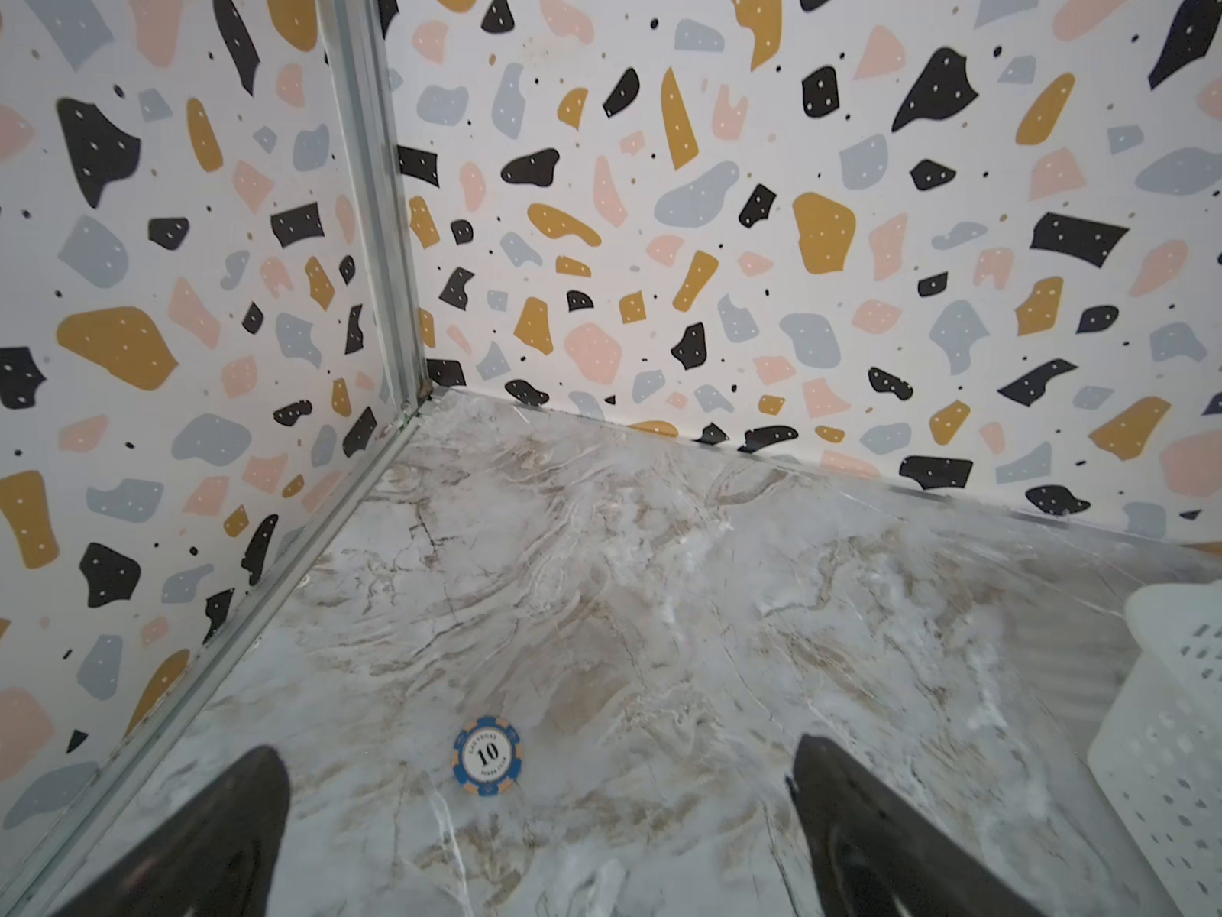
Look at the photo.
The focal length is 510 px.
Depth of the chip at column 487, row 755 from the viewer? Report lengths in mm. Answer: Roughly 291 mm from the viewpoint.
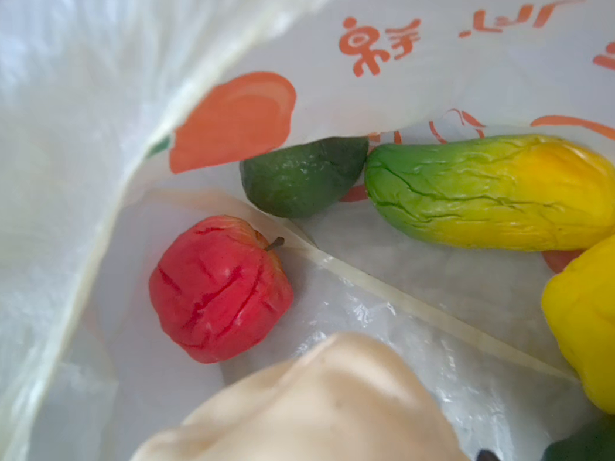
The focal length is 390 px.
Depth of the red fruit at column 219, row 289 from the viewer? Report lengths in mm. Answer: Roughly 199 mm from the viewpoint.
